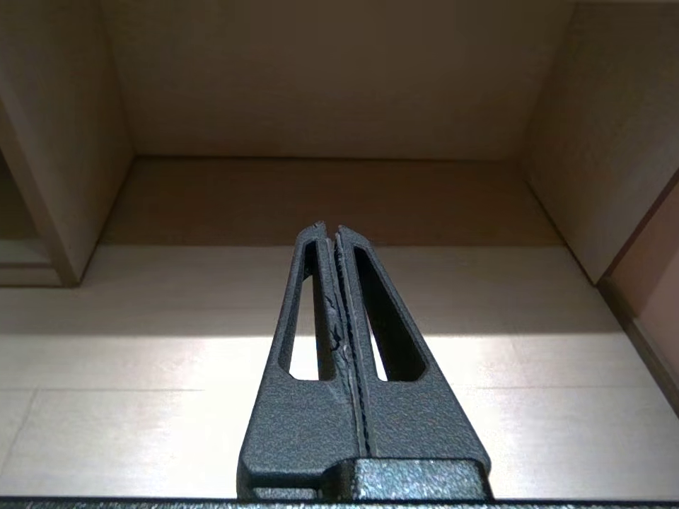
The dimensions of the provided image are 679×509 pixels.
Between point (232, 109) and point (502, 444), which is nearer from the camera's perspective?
point (502, 444)

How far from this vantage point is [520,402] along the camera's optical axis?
2.834 ft

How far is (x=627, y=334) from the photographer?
998mm

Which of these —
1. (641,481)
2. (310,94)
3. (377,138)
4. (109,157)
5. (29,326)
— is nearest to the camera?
(641,481)

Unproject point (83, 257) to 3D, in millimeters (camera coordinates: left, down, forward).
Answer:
(564, 7, 958)

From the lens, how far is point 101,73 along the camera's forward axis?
40.88 inches

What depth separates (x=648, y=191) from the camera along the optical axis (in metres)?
0.93

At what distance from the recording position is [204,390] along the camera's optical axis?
0.81 meters

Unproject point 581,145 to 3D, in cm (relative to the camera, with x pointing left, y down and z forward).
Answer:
(-56.4, -25.7, 112.4)

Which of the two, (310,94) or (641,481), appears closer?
(641,481)

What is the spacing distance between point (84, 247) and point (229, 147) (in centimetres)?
52.0

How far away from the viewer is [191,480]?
0.70 metres

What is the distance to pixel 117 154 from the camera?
1158 millimetres

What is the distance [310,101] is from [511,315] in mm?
741

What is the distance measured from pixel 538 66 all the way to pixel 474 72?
6.47 inches

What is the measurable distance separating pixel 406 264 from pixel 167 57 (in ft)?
2.58

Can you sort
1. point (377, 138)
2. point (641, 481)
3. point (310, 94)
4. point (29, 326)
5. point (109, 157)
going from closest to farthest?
point (641, 481) → point (29, 326) → point (109, 157) → point (310, 94) → point (377, 138)

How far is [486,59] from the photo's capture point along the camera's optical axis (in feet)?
3.97

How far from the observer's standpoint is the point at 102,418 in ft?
2.47

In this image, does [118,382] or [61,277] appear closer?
[118,382]

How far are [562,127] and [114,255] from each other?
1.14 m

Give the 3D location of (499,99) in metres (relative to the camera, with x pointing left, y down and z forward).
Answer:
(-0.434, -0.426, 1.293)

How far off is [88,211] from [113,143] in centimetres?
24.6
